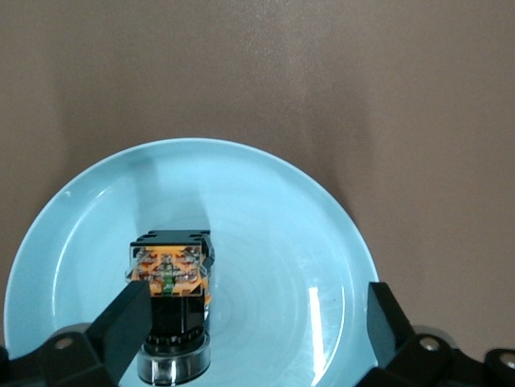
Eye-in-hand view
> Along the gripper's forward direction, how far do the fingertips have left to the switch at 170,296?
Approx. 6 millimetres
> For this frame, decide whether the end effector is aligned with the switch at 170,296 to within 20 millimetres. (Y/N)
N
